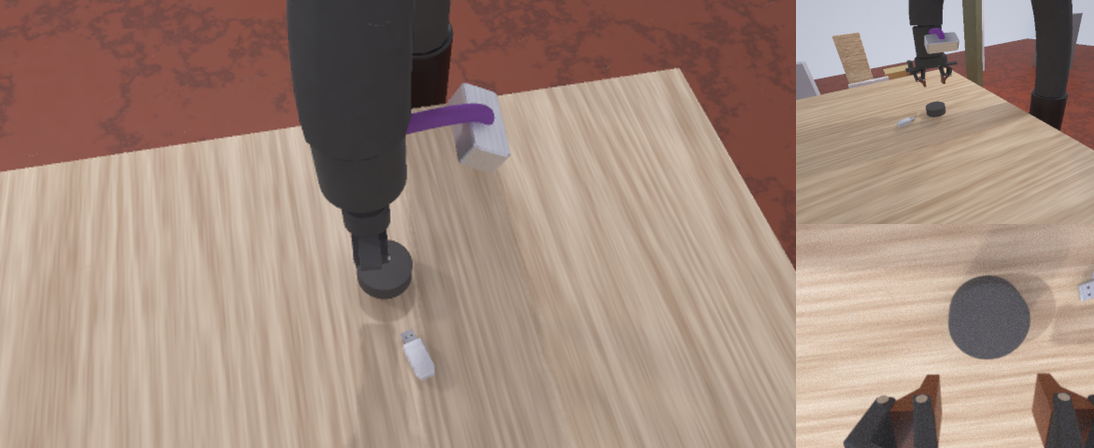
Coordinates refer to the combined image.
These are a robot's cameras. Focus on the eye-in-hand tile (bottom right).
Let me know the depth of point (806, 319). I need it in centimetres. 20.0 centimetres
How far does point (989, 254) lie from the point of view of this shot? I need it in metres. 0.173 metres
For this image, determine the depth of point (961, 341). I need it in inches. 7.0 inches
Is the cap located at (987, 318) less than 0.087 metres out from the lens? nope
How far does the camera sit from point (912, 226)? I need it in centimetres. 16.9 centimetres
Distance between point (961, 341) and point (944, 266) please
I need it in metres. 0.052 metres
